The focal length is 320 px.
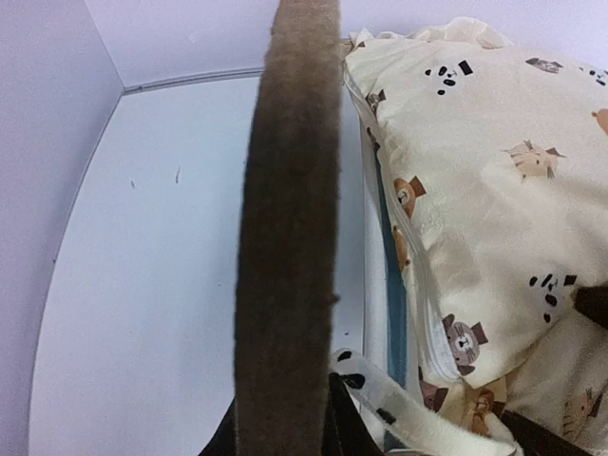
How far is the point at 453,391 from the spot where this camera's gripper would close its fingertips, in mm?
90

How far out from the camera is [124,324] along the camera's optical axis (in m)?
0.287

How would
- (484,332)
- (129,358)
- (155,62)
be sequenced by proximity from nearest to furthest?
1. (484,332)
2. (129,358)
3. (155,62)

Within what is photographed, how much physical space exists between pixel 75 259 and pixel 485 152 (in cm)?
41.7

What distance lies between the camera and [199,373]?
262mm

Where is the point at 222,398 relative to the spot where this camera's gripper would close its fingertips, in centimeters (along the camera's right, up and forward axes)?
(-6.3, -10.1, 15.7)

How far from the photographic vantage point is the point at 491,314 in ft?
0.406

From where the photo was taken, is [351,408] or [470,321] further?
[470,321]

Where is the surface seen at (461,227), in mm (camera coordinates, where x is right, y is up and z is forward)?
(82, -2, 145)

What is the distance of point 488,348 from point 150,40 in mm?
577

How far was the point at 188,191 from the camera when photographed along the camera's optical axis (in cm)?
36.1

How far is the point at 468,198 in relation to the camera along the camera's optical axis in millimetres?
147

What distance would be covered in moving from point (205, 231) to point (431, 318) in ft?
0.829

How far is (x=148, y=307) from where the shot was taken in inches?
11.62

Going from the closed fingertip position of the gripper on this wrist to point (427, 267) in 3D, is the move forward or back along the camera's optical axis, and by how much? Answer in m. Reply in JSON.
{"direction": "forward", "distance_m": 0.057}

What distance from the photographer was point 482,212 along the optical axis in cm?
14.1

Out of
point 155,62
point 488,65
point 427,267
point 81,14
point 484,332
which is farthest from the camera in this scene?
point 155,62

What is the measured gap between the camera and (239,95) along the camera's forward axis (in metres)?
0.441

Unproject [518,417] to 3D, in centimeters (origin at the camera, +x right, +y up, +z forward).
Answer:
(10.2, -8.9, 10.4)

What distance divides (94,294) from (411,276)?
1.054 ft

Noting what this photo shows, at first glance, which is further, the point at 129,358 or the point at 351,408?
the point at 129,358

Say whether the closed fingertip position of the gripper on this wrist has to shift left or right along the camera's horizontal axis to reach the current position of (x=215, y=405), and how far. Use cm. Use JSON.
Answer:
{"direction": "left", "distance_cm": 6.9}

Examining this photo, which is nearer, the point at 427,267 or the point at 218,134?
the point at 427,267

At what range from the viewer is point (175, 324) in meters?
0.285

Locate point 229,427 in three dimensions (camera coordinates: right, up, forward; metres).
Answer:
(-0.015, -0.047, 0.063)

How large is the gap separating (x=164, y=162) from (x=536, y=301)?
40.3cm

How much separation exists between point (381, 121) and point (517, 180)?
9.4 cm
